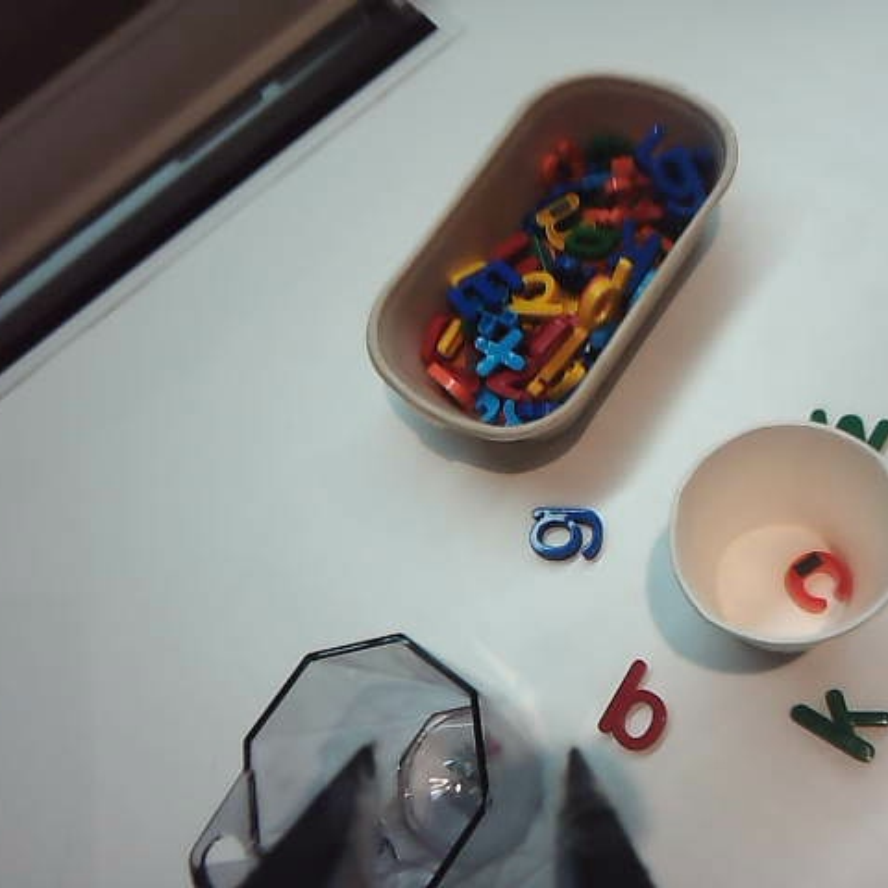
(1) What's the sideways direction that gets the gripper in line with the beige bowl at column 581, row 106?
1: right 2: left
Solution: 1
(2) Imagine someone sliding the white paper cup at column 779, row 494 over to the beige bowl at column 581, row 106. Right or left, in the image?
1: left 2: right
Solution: 1
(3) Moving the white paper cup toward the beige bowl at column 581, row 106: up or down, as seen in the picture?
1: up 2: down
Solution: 1
